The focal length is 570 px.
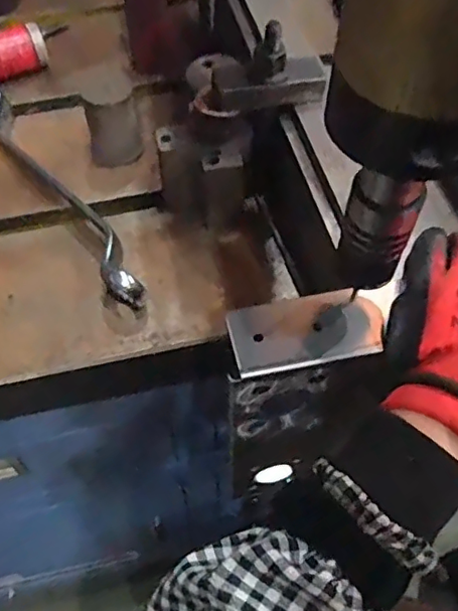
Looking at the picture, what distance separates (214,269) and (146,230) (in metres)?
0.071

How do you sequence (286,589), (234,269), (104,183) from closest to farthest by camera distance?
(286,589)
(234,269)
(104,183)

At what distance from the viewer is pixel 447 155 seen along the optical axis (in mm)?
212

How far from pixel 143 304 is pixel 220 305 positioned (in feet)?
0.193

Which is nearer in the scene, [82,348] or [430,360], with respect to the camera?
[430,360]

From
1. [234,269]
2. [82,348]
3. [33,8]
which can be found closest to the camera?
[82,348]

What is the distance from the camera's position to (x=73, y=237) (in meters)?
0.477

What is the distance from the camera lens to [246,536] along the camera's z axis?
273 mm

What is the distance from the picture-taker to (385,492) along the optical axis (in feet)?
1.312

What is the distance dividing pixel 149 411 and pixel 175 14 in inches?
15.21

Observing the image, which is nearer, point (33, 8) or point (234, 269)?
point (234, 269)

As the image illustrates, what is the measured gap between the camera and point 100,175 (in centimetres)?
51.5

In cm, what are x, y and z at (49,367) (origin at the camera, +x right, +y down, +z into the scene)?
(-13.0, 4.6, 40.6)

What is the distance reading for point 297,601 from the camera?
0.233 m

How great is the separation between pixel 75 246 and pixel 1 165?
12.1 cm

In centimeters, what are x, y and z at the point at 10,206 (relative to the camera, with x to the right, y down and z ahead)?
(-18.9, -8.4, 49.7)

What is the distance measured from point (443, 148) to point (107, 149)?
0.356 metres

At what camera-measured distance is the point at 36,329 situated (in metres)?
0.426

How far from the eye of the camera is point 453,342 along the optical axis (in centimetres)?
29.2

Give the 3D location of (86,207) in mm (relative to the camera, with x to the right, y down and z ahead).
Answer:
(-113, -75, 453)

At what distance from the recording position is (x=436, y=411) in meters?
0.268

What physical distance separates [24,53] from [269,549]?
536 mm

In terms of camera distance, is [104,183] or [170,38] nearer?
[104,183]
